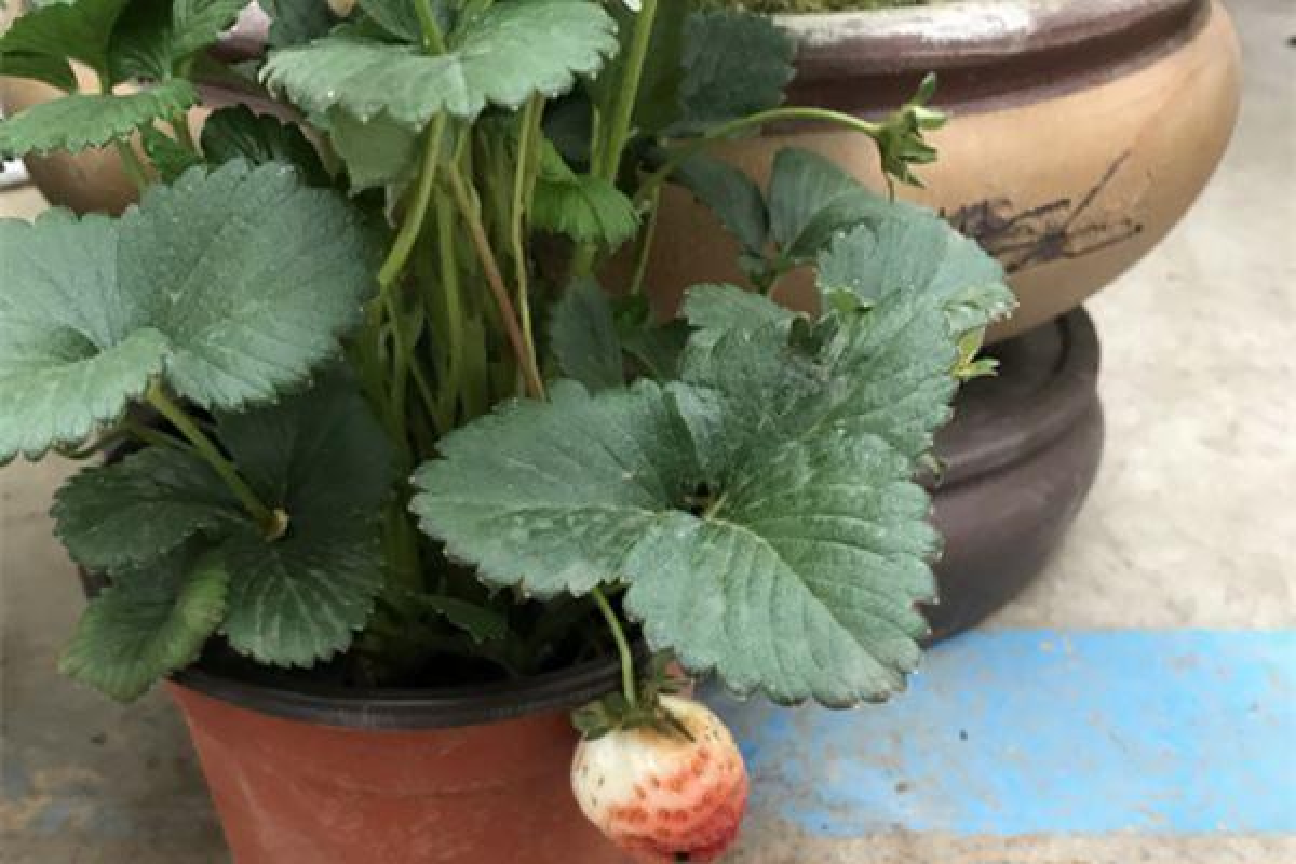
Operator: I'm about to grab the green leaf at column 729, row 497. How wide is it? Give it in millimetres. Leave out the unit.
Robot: 98
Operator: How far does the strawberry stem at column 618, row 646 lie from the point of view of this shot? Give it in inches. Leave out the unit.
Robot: 19.8
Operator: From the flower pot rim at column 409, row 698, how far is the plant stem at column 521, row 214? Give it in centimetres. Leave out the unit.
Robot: 10.9
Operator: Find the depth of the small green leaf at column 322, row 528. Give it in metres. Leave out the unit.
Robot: 0.495
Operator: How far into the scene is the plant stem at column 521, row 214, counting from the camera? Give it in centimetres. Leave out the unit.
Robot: 49.4
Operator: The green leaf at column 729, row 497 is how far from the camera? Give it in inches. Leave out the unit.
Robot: 17.9
